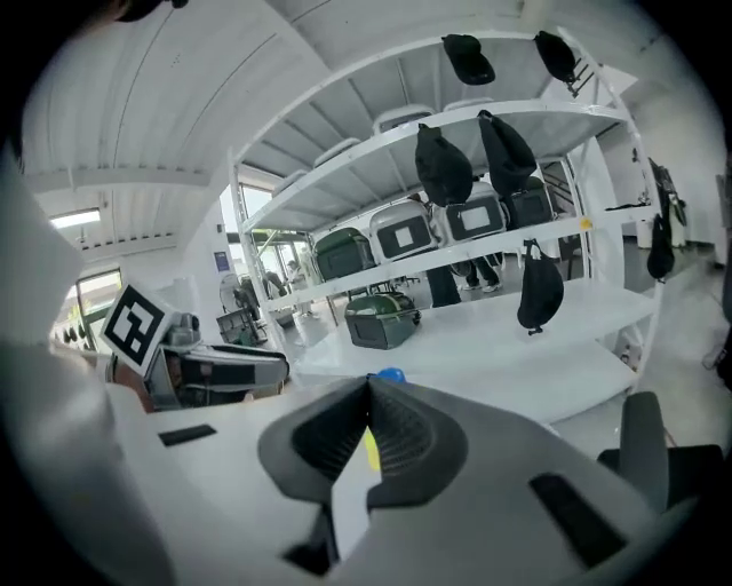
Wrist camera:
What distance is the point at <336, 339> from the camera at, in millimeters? The camera is 1083mm from the point at <336, 339>.
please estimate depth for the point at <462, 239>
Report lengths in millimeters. Roughly 642mm from the viewpoint.
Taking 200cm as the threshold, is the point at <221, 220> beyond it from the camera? yep
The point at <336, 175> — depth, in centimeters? Somewhere near 62.7cm.
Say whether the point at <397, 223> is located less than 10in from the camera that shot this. nope
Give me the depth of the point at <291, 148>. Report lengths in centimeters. Roughly 80.1cm.
